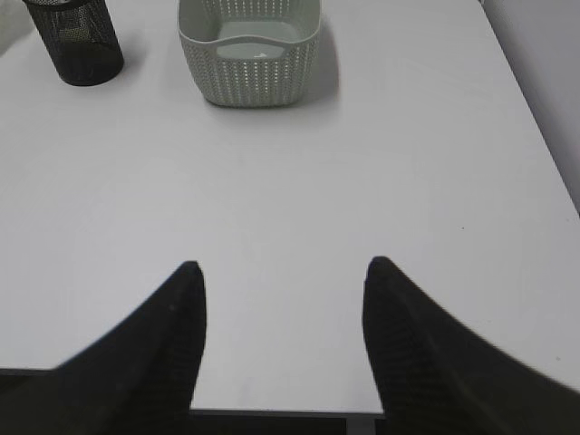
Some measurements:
The surface at x=539, y=163 is how far from the camera, in m?
Answer: 0.442 m
how far is the surface at x=261, y=287 from the surface at x=160, y=331 in real life
(Unit: m)
Answer: 0.276 m
how far away is the surface at x=192, y=324 from the surface at x=541, y=387
(Unit: m)
Answer: 0.071 m
